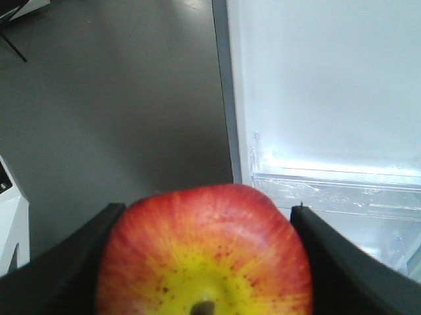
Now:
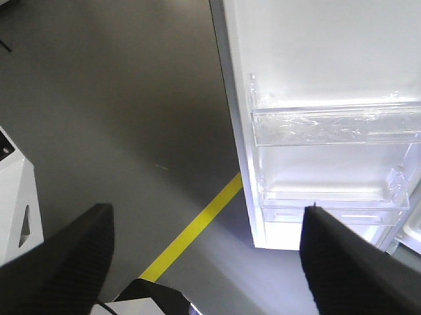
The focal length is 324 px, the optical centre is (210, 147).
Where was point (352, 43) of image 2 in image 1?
[358, 116]
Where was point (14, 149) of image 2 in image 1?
[12, 184]
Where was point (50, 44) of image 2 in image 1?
[65, 58]
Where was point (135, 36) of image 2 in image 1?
[149, 58]
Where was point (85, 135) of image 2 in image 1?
[88, 153]
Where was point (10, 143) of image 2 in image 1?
[9, 178]
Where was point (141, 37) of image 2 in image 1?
[154, 59]
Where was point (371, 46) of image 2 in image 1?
[377, 120]
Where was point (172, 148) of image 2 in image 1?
[172, 175]
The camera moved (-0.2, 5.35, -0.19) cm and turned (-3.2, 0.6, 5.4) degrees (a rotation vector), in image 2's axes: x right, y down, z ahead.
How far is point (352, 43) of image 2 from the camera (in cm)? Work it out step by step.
Same point in image 1: (358, 116)
Lens distortion: small
Without the rotation = (358, 116) rotated by (3.2, -0.6, -5.4) degrees = (351, 84)
Disparity in y = 84 - 43 = 41 px
Pixels from centre = 84 - 147 = -63 px
Depth = (focal length * move down - pixels from centre * move ahead) / disparity = (324 * 5.35 - (-63) * (-0.19)) / 41 = (1733.4 - 11.97) / 41 = 1721.43 / 41 = 42.0 cm
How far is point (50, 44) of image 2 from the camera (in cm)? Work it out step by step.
Same point in image 1: (65, 58)
Lens distortion: small
Without the rotation = (65, 58) rotated by (3.2, -0.6, -5.4) degrees = (50, 52)
Disparity in y = 52 - 44 = 8 px, too small to triangulate
Depth by eye: about 217.6 cm
